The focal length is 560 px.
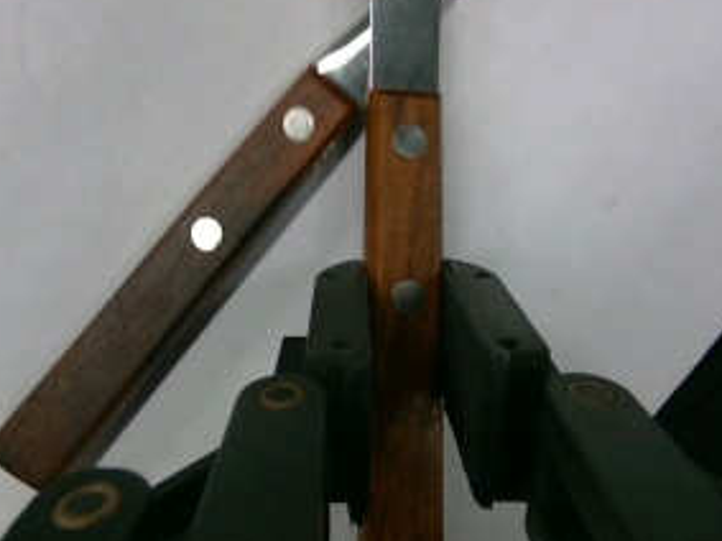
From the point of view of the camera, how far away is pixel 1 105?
0.367 ft

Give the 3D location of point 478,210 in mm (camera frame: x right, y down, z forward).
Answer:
(24, -12, 113)

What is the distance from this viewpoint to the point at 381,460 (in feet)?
0.286

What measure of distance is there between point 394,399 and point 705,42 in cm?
9.6

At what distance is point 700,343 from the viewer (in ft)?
0.377

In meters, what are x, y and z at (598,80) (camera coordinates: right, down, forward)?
(0.048, -0.039, 0.112)

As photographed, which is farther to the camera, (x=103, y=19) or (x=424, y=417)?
(x=103, y=19)

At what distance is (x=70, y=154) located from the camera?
0.369 feet

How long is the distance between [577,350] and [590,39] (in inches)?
2.50

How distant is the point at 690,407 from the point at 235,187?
10.6cm

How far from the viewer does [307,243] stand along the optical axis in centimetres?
11.4

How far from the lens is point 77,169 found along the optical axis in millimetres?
112

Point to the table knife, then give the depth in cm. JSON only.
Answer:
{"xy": [404, 154], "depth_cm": 8.6}

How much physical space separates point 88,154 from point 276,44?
45 mm

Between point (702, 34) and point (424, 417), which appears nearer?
point (424, 417)

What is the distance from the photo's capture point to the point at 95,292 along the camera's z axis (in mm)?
113

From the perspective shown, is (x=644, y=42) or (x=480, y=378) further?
(x=644, y=42)

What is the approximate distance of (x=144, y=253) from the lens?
0.113 m
